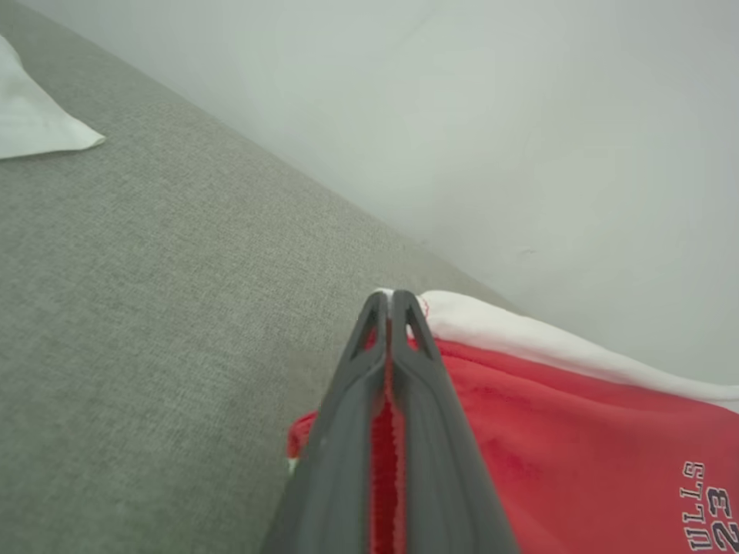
Am I right that point (170, 125) is closer to the camera than point (300, 74), or not? yes
Could you check if point (415, 211) is closer to the camera than 0.82 meters? yes
Point (24, 215) is how far from the camera? [meters] 0.149 meters
What's the distance from my viewpoint to point (99, 462)? [meters] 0.110 meters
